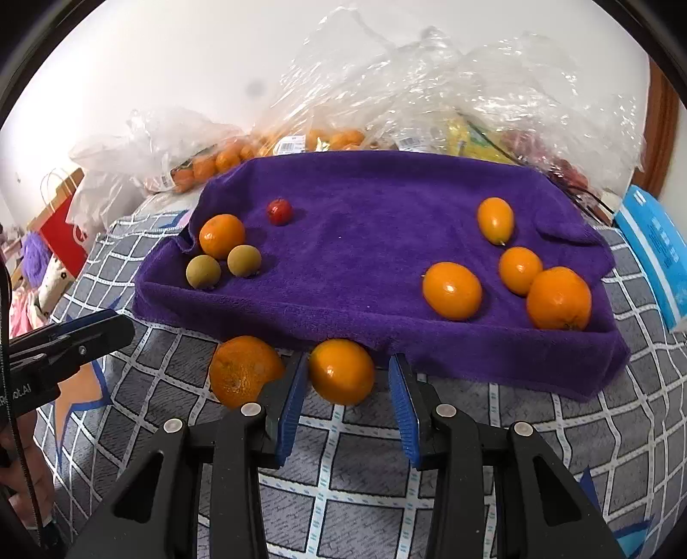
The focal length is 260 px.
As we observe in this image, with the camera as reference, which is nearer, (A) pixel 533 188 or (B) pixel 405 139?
(A) pixel 533 188

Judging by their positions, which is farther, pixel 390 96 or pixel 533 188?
pixel 390 96

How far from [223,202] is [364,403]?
0.226 metres

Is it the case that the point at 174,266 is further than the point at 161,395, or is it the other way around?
the point at 174,266

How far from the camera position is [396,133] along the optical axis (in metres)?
0.267

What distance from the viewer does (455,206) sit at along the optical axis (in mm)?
222

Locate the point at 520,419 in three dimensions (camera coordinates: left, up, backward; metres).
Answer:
(-0.093, -0.068, -0.108)

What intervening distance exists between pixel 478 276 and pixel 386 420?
11.5 cm

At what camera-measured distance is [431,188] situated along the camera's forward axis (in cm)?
24.2

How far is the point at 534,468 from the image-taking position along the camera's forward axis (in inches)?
1.85

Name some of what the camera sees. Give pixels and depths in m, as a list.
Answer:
- purple towel (365, 241): 0.204 m

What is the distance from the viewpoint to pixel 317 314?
0.125m

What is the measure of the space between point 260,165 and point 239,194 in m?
0.049

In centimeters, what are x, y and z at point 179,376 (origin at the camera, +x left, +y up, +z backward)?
(11.3, -5.6, -14.5)

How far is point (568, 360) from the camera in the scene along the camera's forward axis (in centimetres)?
10.0

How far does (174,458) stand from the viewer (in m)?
0.049

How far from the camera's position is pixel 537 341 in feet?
0.334

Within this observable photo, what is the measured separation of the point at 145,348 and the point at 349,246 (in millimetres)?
184
